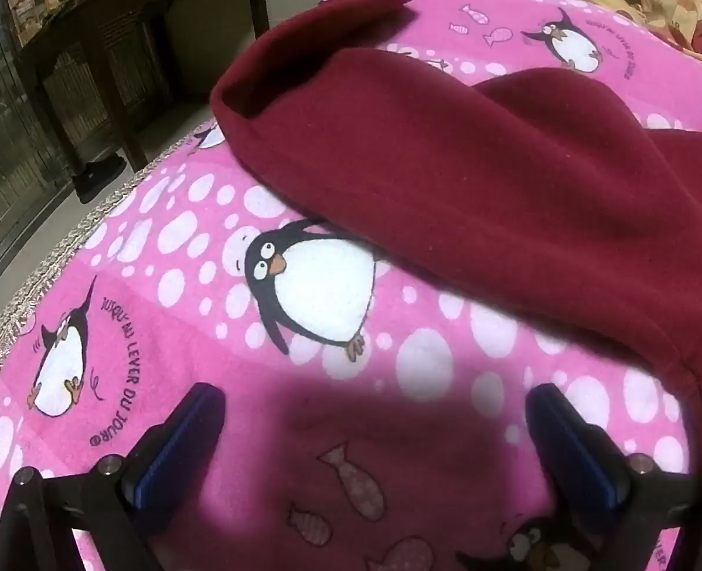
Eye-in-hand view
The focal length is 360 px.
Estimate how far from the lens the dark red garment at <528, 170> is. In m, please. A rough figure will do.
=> 0.12
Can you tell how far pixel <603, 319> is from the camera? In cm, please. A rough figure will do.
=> 10
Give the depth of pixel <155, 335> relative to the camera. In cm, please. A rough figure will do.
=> 11
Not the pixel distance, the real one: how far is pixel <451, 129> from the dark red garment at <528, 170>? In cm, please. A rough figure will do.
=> 4
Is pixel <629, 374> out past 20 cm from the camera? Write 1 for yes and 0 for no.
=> 0
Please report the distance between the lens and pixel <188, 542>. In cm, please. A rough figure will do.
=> 7
